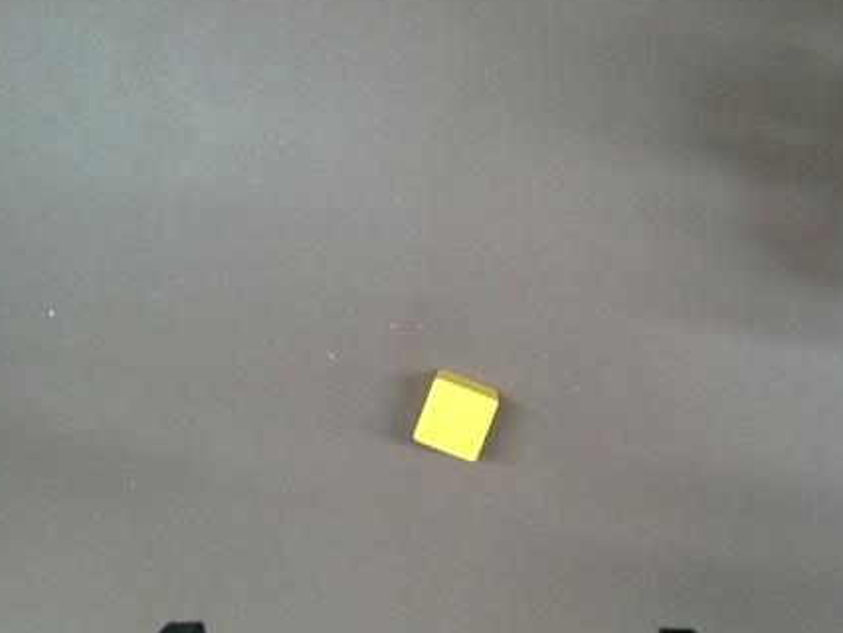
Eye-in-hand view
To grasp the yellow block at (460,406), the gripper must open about 49 millimetres.
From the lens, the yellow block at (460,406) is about 555 millimetres away.
